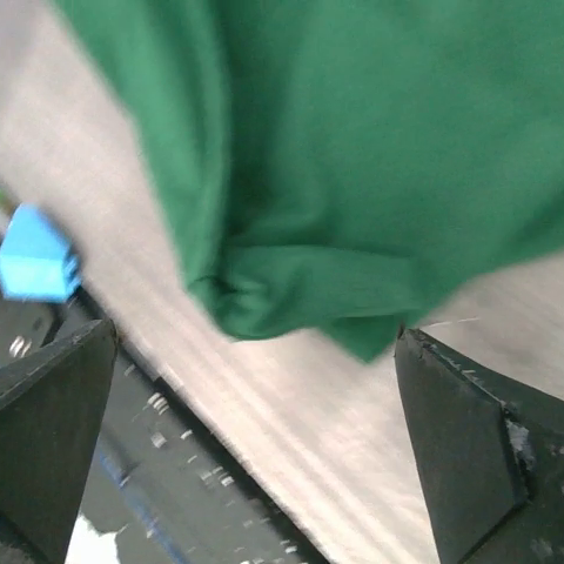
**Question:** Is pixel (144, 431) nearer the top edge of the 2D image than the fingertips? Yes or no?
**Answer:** No.

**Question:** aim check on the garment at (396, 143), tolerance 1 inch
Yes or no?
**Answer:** No.

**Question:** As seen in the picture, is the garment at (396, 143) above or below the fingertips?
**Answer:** Above.

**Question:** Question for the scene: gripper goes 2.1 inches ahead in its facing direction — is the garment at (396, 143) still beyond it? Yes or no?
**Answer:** Yes.

